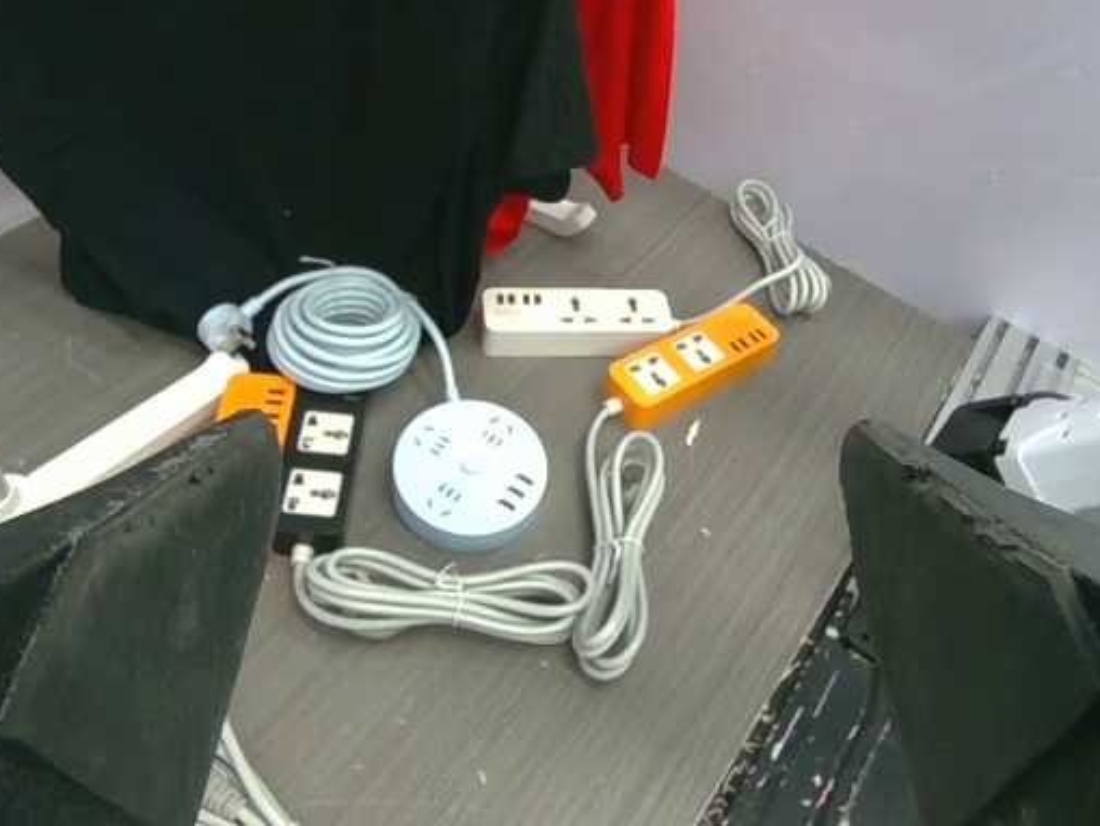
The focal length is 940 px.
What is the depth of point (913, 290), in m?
0.93
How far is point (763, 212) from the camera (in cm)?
92.6
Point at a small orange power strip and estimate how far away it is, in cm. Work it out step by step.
Pixel: (716, 351)
Edges: (677, 331), (708, 394)
Apparent span = √((708 - 677)² + (394 - 331)²) = 70 px
Physical span ≈ 5.8 cm
Distance = focal length × physical span / apparent span = 940 × 5.8 / 70 = 77.9 cm
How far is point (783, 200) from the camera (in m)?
0.95
